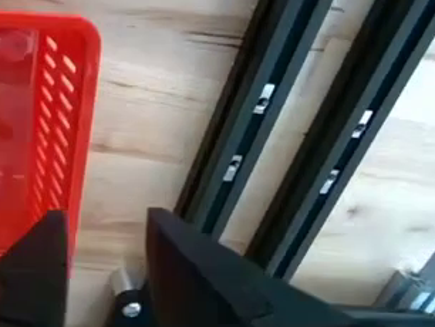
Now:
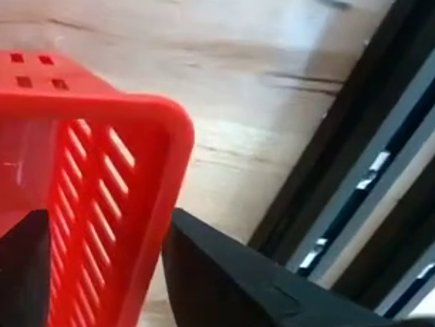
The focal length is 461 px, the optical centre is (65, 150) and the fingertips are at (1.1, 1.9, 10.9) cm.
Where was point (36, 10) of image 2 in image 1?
out of view
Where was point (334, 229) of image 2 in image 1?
[244, 147]
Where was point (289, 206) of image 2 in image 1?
[212, 133]
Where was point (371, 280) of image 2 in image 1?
[288, 196]
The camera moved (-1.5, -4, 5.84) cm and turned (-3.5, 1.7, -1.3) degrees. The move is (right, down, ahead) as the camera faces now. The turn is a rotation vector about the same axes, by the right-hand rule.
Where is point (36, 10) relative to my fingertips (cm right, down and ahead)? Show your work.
Same point in image 1: out of view, so can't triangulate
Estimated depth ≈ 12.4 cm
Right of the camera = (x − centre x) × depth ÷ focal length = (36 − 65) × 12.4 ÷ 461 = -0.8 cm
Down from the camera = (y − centre y) × depth ÷ focal length = (10 − 150) × 12.4 ÷ 461 = -3.8 cm
From the fingertips = (right, down, depth) − fingertips = (-0.8, -3.8, 12.4) − (1.1, 1.9, 10.9) = (-1.9, -5.7, 1.5) cm
Is that point where the fingertips would close? no
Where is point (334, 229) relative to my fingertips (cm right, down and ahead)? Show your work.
Same point in image 1: (244, 147)
Lens distortion: small
Corrected for the turn = (244, 147) rotated by (3.5, -1.7, 1.3) degrees = (229, 123)
Disparity in y = 123 − 229 = -106 px
Pixels from centre = 123 − 150 = -27 px
Depth = (focal length × move down − pixels from centre × move ahead) ÷ disparity = (461 × (-4) − (-27) × 5.84) ÷ (-106) = (-1844 − (-157.68)) ÷ (-106) = -1686.32 ÷ (-106) = 15.9 cm
Right of the camera = (x − centre x) × depth ÷ focal length = (334 − 65) × 15.9 ÷ 461 = 9.3 cm
Down from the camera = (y − centre y) × depth ÷ focal length = (229 − 150) × 15.9 ÷ 461 = 2.7 cm
From the fingertips = (right, down, depth) − fingertips = (9.3, 2.7, 15.9) − (1.1, 1.9, 10.9) = (8.2, 0.8, 5.0) cm
Is that point where the fingertips would close? no
